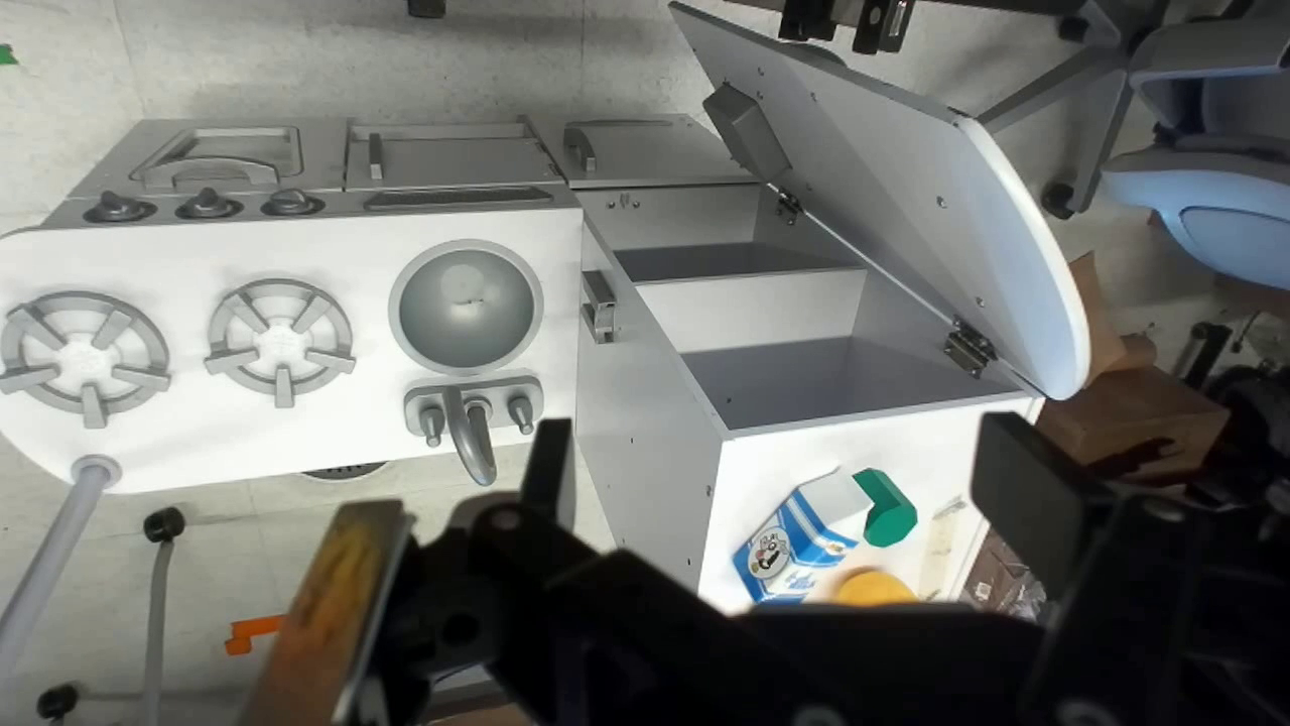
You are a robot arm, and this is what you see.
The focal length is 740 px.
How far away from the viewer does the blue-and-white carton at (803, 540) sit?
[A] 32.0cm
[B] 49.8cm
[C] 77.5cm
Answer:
[B] 49.8cm
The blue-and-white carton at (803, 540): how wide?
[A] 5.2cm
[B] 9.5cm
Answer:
[A] 5.2cm
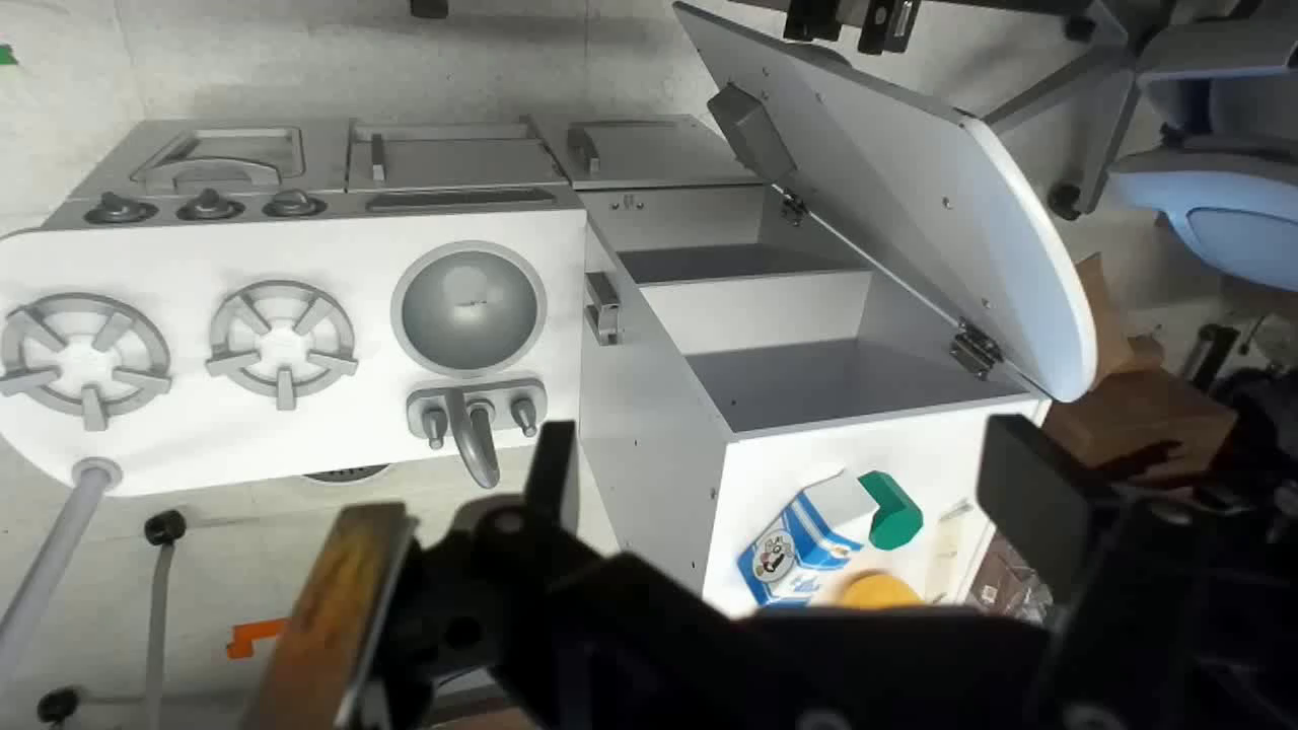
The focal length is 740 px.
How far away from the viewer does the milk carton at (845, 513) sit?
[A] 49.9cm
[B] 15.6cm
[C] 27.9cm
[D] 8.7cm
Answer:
[A] 49.9cm
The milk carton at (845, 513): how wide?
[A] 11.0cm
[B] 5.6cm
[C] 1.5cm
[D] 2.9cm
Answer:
[B] 5.6cm
